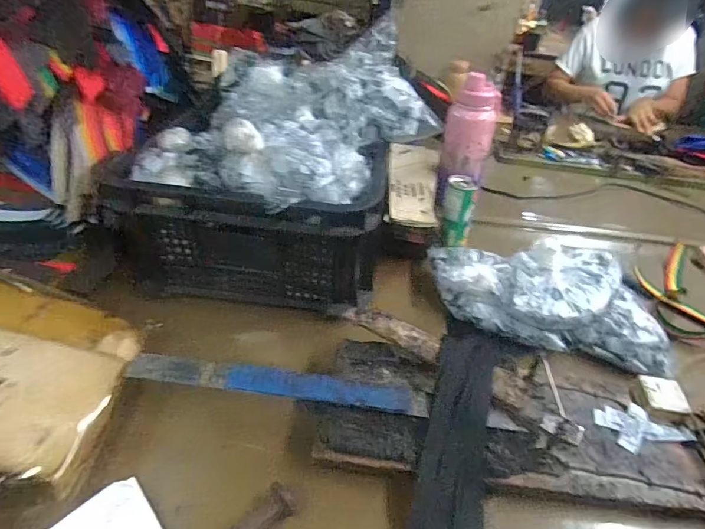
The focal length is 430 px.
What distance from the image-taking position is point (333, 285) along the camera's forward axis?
59.2cm

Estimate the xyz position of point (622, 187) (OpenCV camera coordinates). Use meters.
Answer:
(0.614, -0.175, 0.926)

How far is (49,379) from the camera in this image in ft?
1.52

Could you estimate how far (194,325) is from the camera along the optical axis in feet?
2.11

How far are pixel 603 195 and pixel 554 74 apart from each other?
78.8cm

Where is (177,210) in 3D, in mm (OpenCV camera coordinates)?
(-215, -67, 548)

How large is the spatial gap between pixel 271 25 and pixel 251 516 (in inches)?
56.47

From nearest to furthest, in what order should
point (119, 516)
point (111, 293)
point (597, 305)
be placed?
point (119, 516), point (597, 305), point (111, 293)

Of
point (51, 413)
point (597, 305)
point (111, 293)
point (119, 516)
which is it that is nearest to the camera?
point (119, 516)

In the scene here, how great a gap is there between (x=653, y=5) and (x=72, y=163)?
1801mm

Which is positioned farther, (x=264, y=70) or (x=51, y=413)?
(x=264, y=70)

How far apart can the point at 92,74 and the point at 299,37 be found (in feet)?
4.23

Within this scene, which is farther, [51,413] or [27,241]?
[27,241]

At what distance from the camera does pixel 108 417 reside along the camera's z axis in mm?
468

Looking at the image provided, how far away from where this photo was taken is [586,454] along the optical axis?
43.5 cm

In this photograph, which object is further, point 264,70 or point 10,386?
point 264,70

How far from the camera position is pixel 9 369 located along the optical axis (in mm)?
455

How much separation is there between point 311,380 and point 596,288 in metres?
0.39

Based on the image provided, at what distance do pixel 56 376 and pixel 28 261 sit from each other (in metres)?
0.18

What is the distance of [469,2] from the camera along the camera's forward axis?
50.40 inches

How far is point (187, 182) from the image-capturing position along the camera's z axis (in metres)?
0.54

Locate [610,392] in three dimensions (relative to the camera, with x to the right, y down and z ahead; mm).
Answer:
(310, 154, 491)

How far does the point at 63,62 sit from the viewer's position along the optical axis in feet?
1.75
